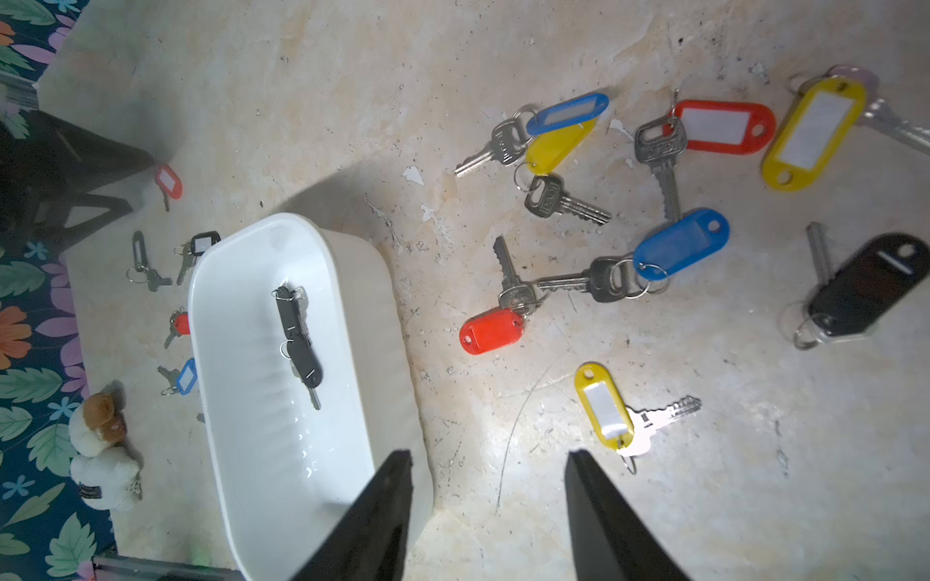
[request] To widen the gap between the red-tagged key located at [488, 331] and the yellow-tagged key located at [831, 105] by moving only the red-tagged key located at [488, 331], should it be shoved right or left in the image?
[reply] Left
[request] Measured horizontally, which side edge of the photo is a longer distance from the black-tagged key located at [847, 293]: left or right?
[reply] Left
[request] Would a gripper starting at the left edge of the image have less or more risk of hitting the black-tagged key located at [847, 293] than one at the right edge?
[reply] Less
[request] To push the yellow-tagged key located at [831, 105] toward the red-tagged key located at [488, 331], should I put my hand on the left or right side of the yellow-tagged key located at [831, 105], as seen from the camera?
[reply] Right
